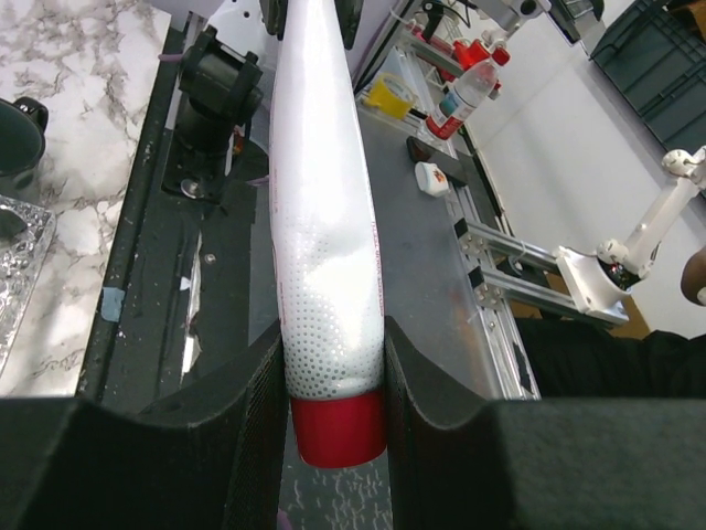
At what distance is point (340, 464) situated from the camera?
11.6 cm

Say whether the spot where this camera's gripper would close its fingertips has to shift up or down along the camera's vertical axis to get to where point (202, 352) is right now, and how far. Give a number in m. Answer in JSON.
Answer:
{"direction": "down", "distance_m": 0.061}

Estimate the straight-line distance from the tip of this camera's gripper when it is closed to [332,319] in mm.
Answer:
37

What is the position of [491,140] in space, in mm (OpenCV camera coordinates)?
(896, -861, 2866)

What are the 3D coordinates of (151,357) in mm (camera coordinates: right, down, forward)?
(-187, 79, 391)

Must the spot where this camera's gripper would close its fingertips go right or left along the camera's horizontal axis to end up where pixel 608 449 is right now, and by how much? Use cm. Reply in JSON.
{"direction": "right", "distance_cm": 2.5}

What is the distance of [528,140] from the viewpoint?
2.57 metres

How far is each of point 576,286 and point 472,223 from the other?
245 millimetres

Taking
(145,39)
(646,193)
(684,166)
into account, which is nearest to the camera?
(145,39)

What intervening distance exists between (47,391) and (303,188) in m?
0.34

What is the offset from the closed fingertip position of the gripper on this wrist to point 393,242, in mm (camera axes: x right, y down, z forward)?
(64, -63, 529)

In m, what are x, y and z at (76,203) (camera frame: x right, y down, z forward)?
(-0.283, -0.067, 0.433)

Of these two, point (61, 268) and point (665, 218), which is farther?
point (665, 218)

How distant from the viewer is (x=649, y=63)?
2.01 m

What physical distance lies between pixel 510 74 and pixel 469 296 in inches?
101.57

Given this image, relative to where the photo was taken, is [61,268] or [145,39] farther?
[145,39]

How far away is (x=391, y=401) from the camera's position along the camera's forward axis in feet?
0.35

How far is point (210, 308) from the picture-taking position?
1.468 ft

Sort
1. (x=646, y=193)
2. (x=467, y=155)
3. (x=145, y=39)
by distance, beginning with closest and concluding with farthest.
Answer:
(x=145, y=39) → (x=646, y=193) → (x=467, y=155)

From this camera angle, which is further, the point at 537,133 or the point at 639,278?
the point at 537,133

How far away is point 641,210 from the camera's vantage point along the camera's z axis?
1.94 meters

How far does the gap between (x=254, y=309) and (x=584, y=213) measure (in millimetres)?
2154

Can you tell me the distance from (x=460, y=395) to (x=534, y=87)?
294.2 cm

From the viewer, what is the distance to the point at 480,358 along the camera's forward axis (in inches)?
25.15

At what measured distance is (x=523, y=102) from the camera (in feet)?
8.70

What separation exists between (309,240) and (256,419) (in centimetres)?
4.5

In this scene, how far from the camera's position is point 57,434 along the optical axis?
0.04 m
